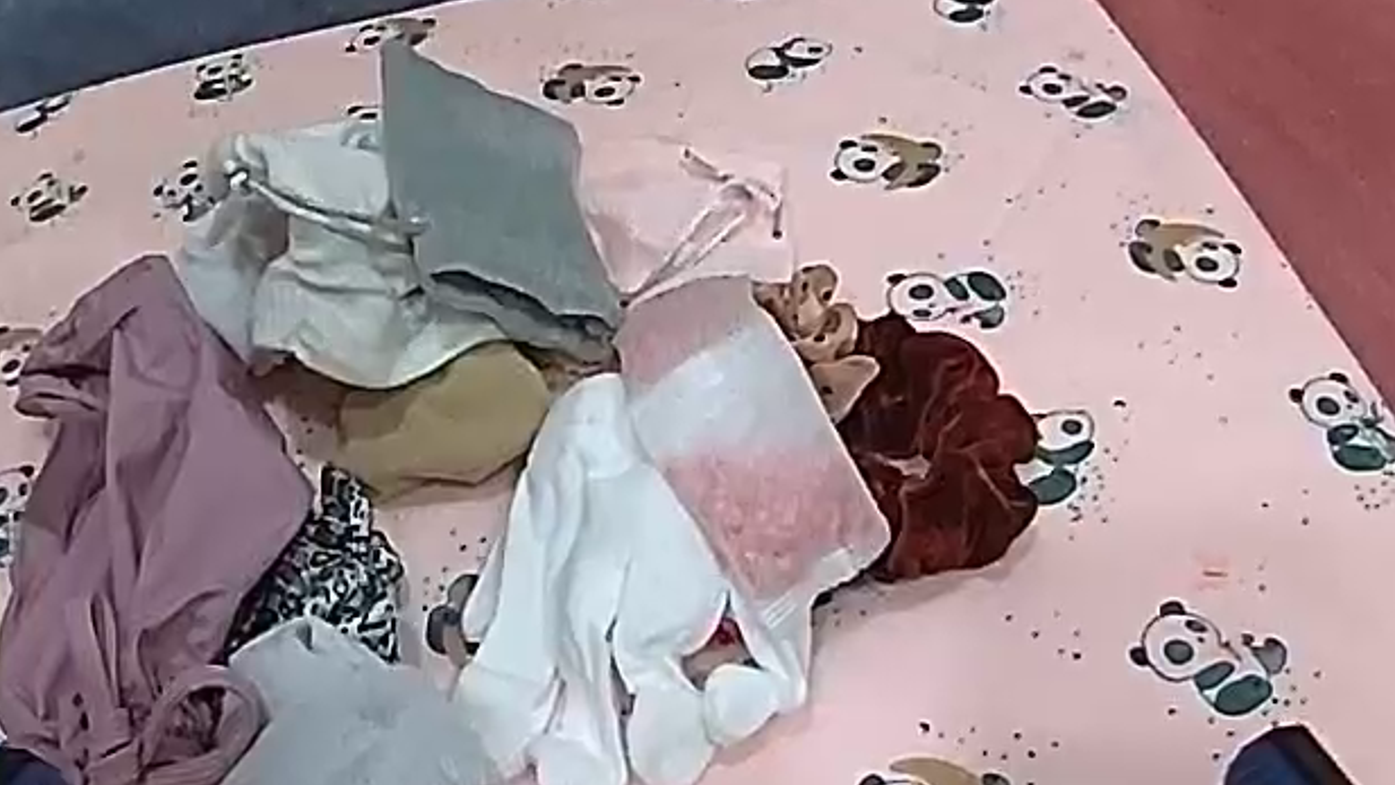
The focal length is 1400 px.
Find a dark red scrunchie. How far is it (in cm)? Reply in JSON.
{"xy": [941, 453], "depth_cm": 32.5}
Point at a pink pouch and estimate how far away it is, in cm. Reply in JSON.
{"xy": [760, 453], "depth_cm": 30.4}
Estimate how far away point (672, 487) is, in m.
0.311
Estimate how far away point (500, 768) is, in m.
0.305
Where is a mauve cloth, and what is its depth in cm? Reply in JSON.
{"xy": [139, 544], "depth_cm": 32.3}
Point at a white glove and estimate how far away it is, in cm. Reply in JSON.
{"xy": [625, 611], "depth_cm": 30.2}
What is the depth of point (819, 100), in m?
0.474
